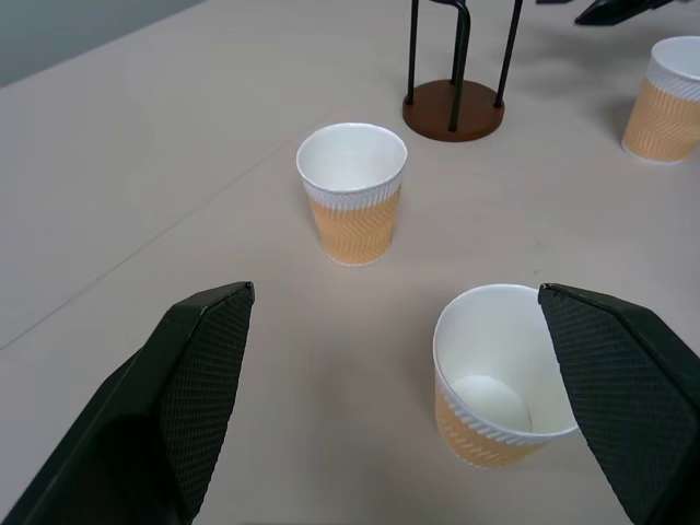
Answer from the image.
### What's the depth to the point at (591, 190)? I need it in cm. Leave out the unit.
35.7

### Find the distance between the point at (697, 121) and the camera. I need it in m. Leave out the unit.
0.333

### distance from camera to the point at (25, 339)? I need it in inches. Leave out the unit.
12.4

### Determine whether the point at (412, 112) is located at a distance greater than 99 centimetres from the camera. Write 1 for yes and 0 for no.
0

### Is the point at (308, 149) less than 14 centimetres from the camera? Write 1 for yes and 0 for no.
0

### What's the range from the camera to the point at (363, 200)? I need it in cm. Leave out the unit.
26.3

